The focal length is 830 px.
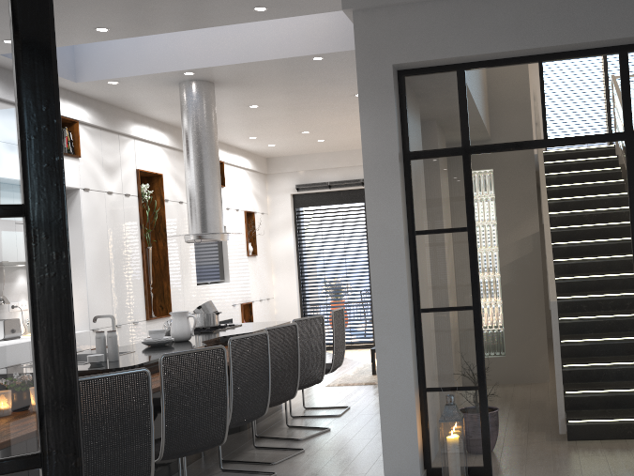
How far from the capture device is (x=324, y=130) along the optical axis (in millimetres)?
11754

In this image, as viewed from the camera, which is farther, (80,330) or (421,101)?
(80,330)

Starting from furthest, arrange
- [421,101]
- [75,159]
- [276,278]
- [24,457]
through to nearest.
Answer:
1. [276,278]
2. [75,159]
3. [421,101]
4. [24,457]

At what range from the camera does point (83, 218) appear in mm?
8633

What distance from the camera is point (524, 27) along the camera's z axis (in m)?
5.13

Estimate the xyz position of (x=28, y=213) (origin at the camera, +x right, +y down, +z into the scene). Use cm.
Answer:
(-57, -5, 170)

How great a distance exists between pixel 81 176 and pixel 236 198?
4441 millimetres

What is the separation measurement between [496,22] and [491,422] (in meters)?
2.78

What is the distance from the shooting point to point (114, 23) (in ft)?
20.9

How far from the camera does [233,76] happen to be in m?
8.24

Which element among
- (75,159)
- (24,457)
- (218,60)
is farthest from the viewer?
(75,159)

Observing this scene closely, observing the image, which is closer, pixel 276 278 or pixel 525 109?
pixel 525 109

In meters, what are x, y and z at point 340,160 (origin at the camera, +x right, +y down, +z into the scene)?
(0.41, -1.30, 13.99)

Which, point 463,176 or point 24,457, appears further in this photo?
point 463,176

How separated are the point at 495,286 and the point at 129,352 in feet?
14.5

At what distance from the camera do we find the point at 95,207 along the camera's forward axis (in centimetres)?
888

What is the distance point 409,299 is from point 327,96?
4578 millimetres

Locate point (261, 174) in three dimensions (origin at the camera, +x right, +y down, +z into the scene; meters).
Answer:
(-0.93, -1.07, 14.16)

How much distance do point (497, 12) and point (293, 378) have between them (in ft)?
10.2

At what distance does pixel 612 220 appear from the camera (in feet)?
29.0

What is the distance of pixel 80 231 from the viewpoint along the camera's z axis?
8.62 meters

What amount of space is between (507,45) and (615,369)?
116 inches

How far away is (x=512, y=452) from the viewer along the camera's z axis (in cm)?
592
